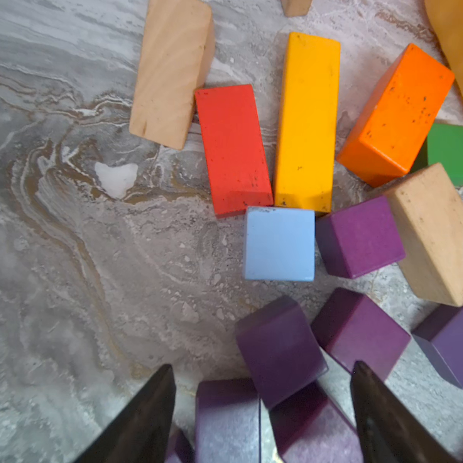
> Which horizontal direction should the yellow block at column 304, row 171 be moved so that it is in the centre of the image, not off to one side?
left
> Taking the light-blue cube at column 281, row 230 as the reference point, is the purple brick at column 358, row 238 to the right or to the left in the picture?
right
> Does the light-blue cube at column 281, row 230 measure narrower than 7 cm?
yes
